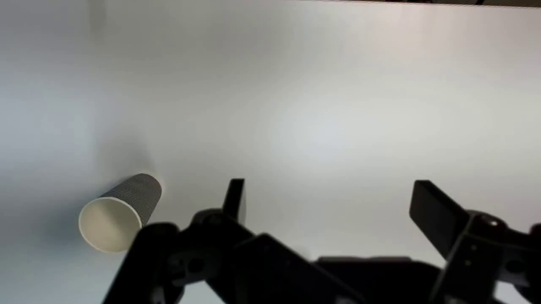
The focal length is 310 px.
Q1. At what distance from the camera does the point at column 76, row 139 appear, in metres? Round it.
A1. 0.53 metres.

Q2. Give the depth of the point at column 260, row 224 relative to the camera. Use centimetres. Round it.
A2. 59 centimetres.

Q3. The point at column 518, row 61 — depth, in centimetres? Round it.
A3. 51 centimetres.

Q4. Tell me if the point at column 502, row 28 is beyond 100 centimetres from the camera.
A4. No.

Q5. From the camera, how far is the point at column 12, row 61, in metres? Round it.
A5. 0.49 metres.

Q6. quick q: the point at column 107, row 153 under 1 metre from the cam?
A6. Yes.

